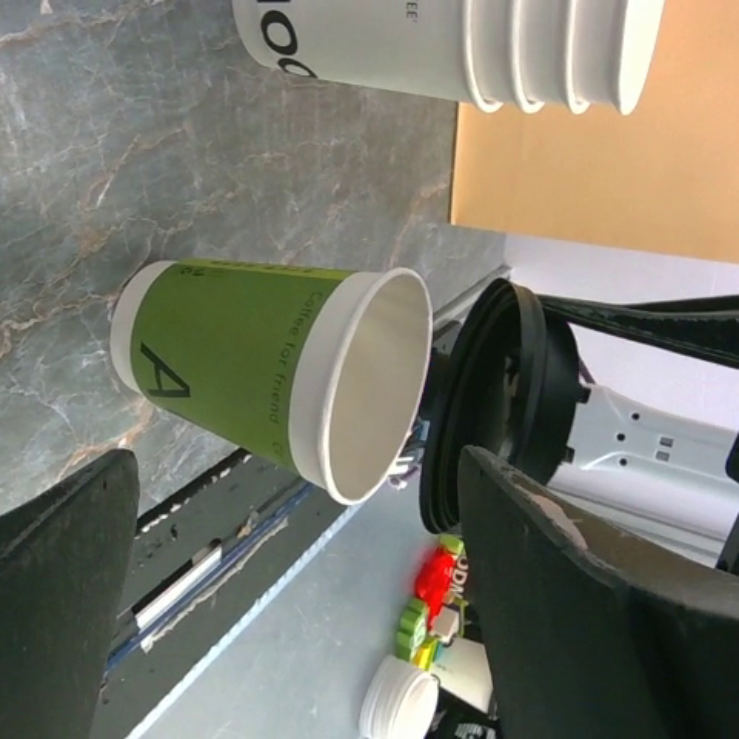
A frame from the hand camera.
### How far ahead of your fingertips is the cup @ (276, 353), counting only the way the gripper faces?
about 6.5 cm

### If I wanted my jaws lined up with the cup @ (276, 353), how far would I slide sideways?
left: 0.6 cm

